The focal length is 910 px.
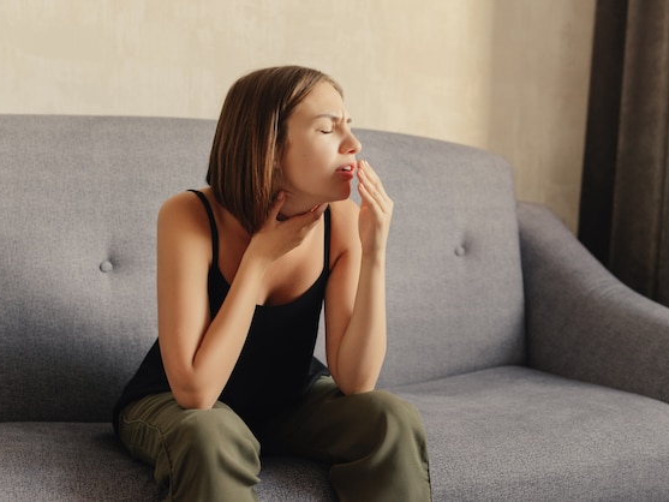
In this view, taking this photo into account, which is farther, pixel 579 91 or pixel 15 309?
pixel 579 91

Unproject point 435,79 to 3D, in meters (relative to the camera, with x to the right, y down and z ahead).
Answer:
(0.28, -0.48, 2.54)

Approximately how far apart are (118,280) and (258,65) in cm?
76

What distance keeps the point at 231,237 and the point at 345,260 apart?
20cm

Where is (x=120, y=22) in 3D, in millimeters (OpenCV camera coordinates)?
(-492, -526, 2088)

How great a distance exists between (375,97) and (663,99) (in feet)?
2.69

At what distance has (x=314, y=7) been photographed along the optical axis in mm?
2323

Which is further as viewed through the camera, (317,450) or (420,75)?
(420,75)

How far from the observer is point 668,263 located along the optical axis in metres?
2.51

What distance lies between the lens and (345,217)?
154 cm

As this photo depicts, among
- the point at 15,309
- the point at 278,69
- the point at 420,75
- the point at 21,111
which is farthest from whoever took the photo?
the point at 420,75

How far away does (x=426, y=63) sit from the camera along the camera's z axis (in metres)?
2.52

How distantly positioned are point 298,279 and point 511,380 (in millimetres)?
765

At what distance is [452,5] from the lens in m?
2.55

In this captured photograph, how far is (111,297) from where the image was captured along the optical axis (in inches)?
68.4

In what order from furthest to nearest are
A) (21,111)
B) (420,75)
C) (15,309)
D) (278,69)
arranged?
(420,75) → (21,111) → (15,309) → (278,69)

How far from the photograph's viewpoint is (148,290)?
1.77 metres

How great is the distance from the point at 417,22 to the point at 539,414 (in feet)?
4.06

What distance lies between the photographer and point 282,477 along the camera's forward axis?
1336mm

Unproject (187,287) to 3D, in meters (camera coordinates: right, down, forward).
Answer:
(-0.21, 0.05, 1.32)

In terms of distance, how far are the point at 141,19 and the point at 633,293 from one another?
1316mm

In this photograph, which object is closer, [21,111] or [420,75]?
[21,111]

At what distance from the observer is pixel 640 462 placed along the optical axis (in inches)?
63.6
